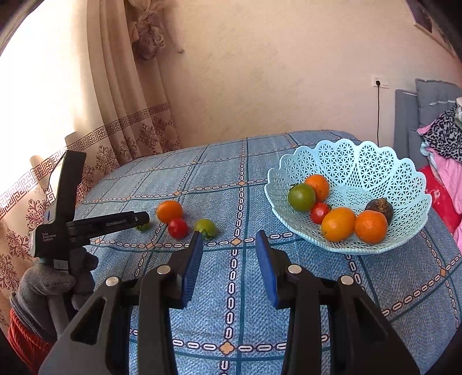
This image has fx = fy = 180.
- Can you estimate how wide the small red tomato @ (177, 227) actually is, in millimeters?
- 29 millimeters or so.
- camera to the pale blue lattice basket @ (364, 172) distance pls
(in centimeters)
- Close to 23 centimeters.
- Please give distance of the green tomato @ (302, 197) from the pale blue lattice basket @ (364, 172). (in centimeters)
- Approximately 14 centimeters.
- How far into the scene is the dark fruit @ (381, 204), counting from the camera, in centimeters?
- The camera is 15 centimeters from the dark fruit @ (381, 204).
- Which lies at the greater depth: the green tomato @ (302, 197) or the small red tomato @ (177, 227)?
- Looks like the small red tomato.
